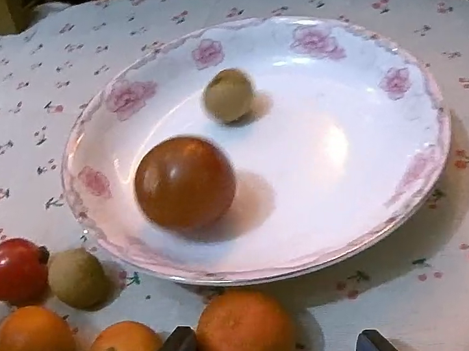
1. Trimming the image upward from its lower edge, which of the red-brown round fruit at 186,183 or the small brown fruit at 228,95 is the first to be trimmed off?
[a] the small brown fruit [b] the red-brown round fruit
b
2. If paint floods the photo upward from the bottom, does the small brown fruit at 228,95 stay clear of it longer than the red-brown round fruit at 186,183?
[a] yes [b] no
a
